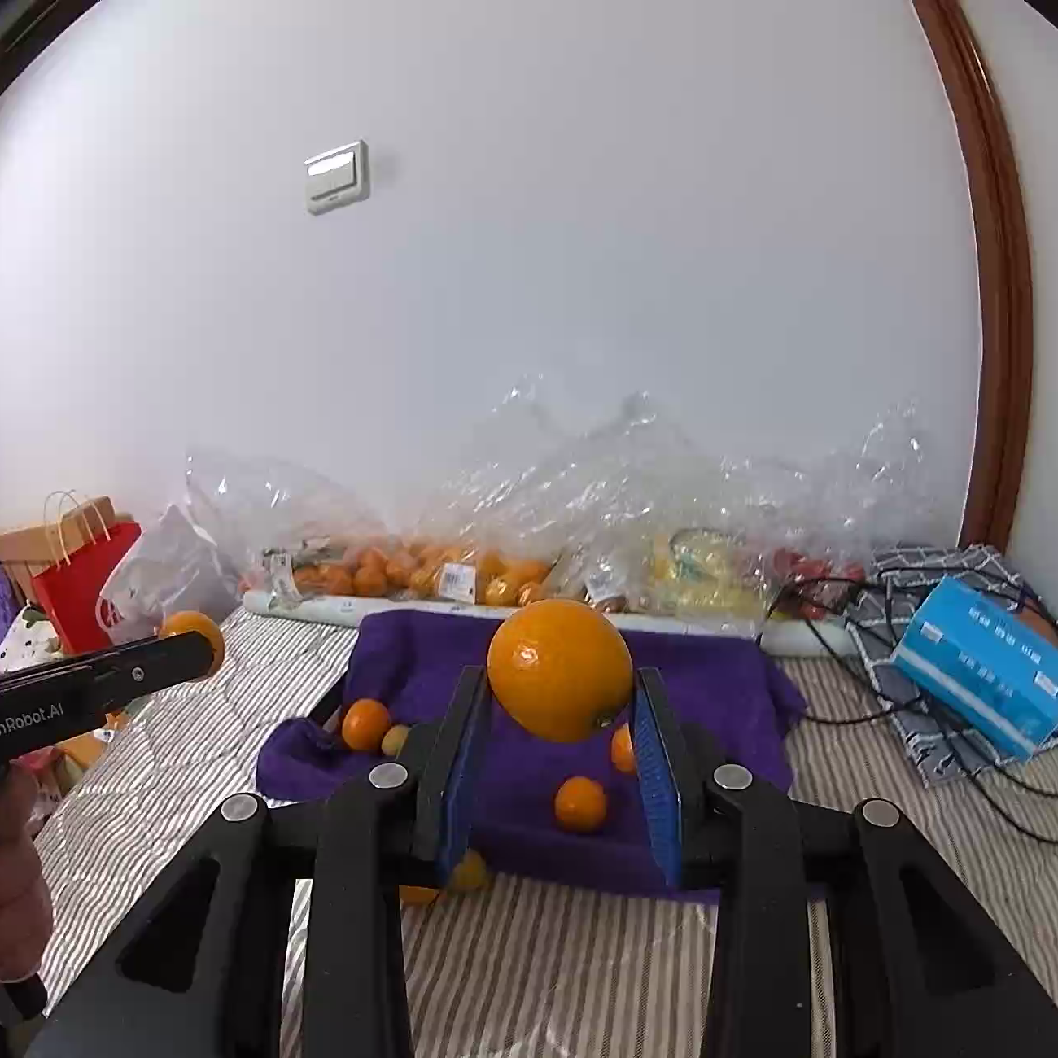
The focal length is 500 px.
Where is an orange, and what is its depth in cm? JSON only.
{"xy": [557, 659], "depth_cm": 10.5}
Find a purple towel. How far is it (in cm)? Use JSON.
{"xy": [408, 655], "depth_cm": 43.7}
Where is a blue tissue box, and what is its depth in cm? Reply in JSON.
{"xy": [964, 648], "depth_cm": 27.5}
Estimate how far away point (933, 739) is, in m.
0.28
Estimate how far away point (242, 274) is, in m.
0.50
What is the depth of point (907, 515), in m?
0.52
